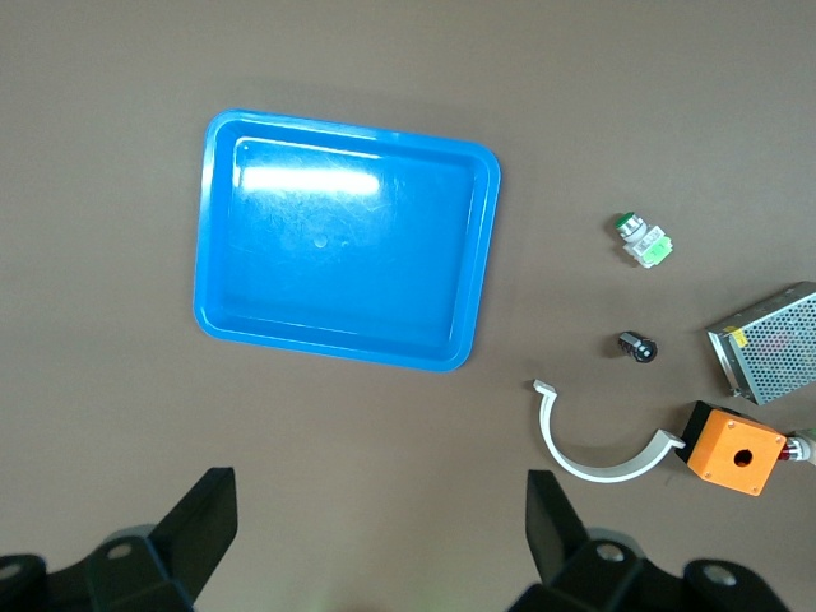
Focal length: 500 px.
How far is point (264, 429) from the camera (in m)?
0.634
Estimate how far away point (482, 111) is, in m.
0.560
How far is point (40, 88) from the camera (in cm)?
56.9
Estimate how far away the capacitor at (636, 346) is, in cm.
55.0
